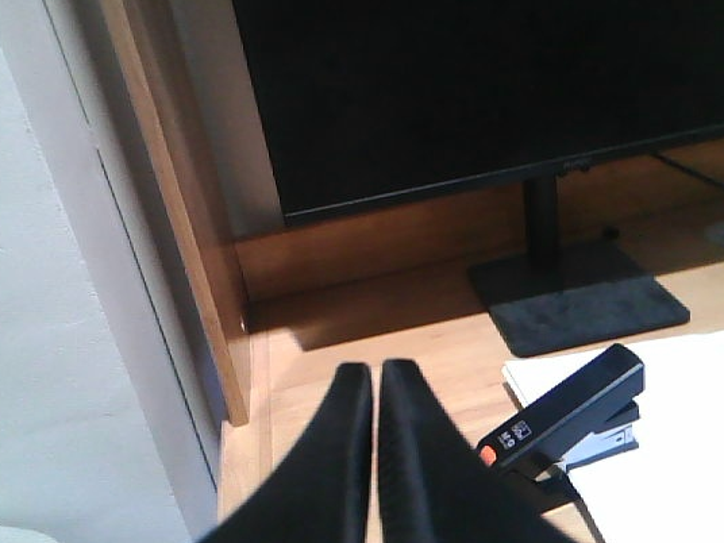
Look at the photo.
If I drew a straight line from the spot at 181,334 to the spot at 39,249, how long would it be?
(1) 374 mm
(2) 171 mm
(3) 253 mm
Answer:
3
If I drew a straight line from the spot at 545,231 to the spot at 292,308, how long would it be?
(1) 468 mm
(2) 294 mm
(3) 745 mm
Answer:
2
If I drew a straight line from the spot at 459,401 to the spot at 308,168, how long would it be?
(1) 883 mm
(2) 458 mm
(3) 238 mm
Answer:
3
Where along the depth axis is the spot at 181,334, counting from the camera?
(1) 738 mm
(2) 1085 mm
Answer:
1
